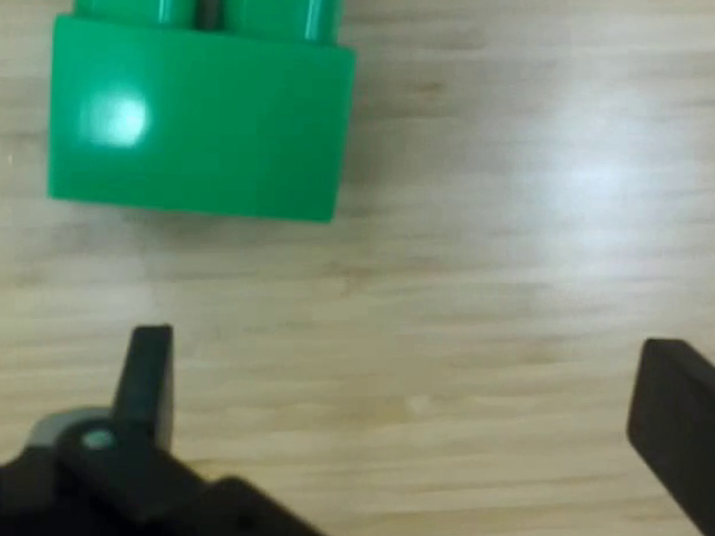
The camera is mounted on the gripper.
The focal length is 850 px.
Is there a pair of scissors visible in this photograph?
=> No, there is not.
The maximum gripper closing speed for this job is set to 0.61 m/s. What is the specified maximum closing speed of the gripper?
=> 0.61 m/s
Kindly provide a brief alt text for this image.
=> Green toy block near open gripper
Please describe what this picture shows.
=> A glossy green toy block lies on a light wood-grain surface, with the dark fingers of a gripper visible at the lower left and right edges.
Could you estimate how far the green block at 211,121 is from the camera? I need it in centimeters. Just the number.
=> 17.9
